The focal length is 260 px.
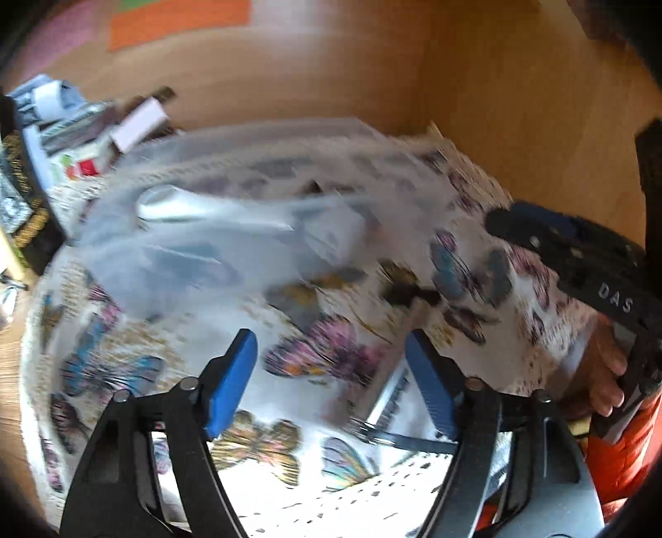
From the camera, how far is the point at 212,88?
26.8cm

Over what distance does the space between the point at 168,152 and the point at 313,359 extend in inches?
9.95

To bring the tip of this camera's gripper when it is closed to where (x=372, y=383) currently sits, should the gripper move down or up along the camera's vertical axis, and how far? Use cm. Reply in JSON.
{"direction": "down", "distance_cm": 3.4}

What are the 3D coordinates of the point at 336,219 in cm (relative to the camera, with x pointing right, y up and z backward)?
(0.3, 3.1, -16.0)

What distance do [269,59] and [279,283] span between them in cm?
33.1

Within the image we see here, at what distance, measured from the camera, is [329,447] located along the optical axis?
0.369ft

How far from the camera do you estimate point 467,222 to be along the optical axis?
0.273 metres

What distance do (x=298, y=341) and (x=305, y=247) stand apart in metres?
0.070

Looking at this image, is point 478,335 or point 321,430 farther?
point 478,335

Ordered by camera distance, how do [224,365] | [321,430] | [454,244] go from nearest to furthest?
[224,365] → [321,430] → [454,244]

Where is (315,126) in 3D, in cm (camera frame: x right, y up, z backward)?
(-1.8, 15.4, -24.9)

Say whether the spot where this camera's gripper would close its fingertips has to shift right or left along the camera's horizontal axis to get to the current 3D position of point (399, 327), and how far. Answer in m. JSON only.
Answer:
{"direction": "right", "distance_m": 0.048}

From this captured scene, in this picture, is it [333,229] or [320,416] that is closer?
[320,416]

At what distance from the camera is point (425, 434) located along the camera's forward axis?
0.387 ft

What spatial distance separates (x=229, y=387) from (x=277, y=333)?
7.9 cm

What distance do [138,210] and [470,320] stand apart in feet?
0.970

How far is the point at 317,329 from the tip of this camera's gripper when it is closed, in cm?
3.4

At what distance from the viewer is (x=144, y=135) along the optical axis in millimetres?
215

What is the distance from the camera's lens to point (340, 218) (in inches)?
6.29

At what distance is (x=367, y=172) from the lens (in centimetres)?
31.8

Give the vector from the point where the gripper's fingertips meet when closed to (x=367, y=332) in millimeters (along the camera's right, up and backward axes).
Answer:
(24, -9, -35)

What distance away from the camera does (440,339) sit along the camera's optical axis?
6.61 inches

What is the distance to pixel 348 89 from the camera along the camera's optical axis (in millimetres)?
354

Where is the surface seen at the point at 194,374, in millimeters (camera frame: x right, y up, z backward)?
(-82, -64, -127)

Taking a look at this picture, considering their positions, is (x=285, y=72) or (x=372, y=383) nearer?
(x=372, y=383)

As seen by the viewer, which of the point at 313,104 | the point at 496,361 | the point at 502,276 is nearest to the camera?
the point at 496,361

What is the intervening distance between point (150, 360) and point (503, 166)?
0.452 metres
